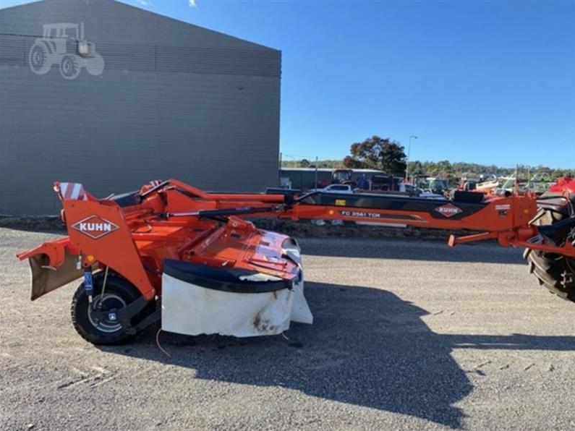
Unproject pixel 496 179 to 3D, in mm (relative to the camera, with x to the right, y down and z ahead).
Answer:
(14337, -2457, 31207)

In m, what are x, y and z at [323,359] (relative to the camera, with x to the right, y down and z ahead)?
(0.31, 1.21, 3.84)

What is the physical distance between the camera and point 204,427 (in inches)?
111

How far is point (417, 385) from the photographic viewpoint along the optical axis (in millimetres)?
3400

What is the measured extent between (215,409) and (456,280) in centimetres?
490

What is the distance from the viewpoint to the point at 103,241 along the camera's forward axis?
3869 millimetres

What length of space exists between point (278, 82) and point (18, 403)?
14.1m

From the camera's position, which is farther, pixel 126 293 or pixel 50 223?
pixel 50 223

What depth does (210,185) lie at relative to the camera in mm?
15893

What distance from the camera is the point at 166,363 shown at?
12.1 ft

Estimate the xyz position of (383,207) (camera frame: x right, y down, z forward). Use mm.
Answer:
(969, -77, 4585)

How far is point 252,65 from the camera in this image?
15.6m

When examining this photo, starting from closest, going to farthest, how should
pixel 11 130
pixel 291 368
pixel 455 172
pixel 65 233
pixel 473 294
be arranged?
pixel 291 368, pixel 473 294, pixel 65 233, pixel 11 130, pixel 455 172

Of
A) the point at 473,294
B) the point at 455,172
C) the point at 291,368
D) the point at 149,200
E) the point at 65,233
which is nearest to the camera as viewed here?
the point at 291,368

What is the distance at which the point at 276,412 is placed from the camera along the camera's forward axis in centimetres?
300

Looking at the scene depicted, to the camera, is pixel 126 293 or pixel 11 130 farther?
pixel 11 130

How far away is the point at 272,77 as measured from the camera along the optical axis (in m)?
15.7

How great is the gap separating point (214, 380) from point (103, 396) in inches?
30.6

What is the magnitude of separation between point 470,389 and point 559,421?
582 millimetres

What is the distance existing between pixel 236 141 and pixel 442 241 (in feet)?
25.8

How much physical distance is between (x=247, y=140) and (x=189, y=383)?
509 inches

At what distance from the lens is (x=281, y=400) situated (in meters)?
3.16

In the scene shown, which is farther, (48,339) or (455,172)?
(455,172)
